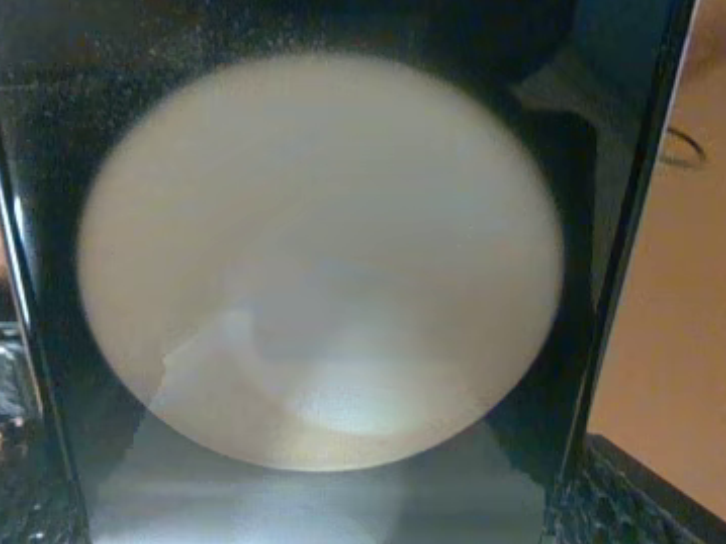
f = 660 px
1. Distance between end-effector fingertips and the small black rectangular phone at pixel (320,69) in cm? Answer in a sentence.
The gap from the gripper tips to the small black rectangular phone is around 6 cm.
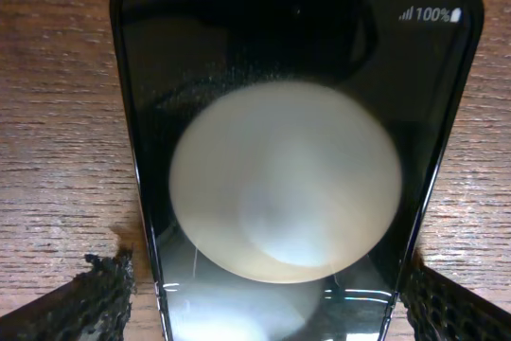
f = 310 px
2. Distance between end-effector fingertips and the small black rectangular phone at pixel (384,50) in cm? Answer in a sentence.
The gap from the gripper tips to the small black rectangular phone is around 7 cm.
